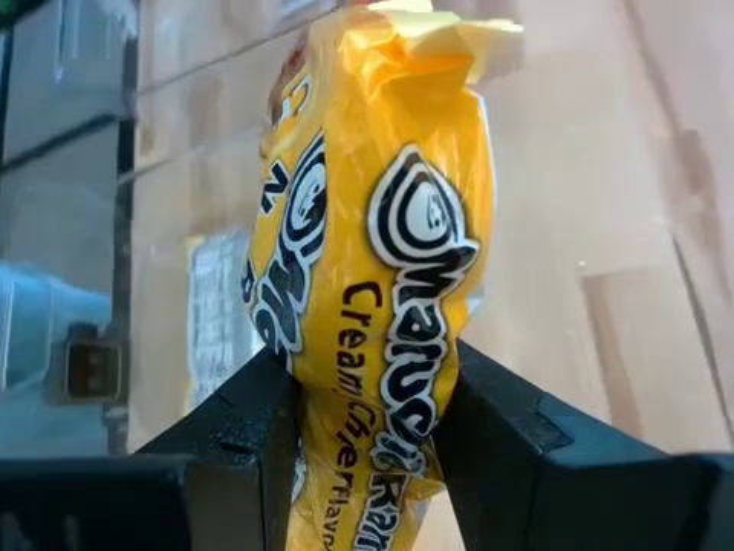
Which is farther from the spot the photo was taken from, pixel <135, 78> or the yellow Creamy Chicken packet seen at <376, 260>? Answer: pixel <135, 78>
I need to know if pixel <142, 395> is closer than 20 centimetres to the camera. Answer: no
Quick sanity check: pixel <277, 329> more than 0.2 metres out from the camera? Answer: no
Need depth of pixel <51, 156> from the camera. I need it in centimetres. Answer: 193.9 centimetres
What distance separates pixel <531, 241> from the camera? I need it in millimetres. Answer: 277 millimetres
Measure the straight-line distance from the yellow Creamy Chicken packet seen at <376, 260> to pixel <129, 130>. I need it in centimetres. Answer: 43.2 centimetres
